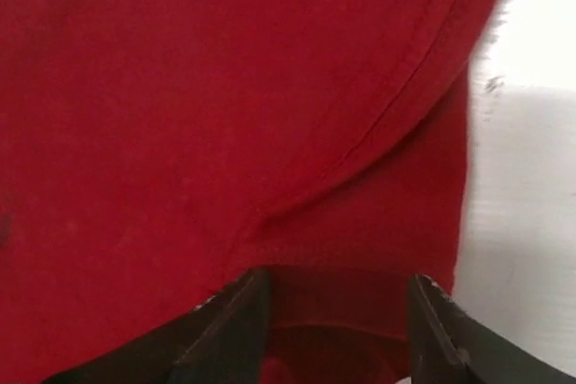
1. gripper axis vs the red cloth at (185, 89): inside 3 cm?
no
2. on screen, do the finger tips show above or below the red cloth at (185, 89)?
below
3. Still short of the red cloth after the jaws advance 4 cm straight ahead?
yes
